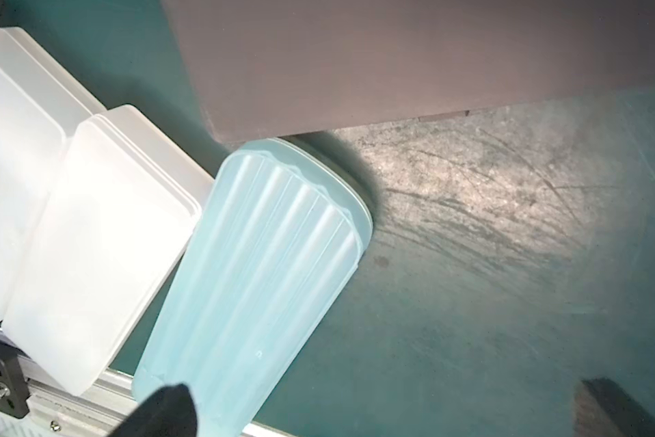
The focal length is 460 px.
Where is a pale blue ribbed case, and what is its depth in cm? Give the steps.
Location: (282, 236)
Edge pixels: (184, 255), (306, 339)
Span in pixels = √((306 - 184)² + (339 - 255)²) = 148 px
Real span ≈ 7.2 cm
Distance from the camera = focal length · real span / span in pixels = 460 · 7.2 / 148 = 22.4 cm
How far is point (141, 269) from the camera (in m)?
0.24
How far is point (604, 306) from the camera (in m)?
0.20
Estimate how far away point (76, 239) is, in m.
0.25
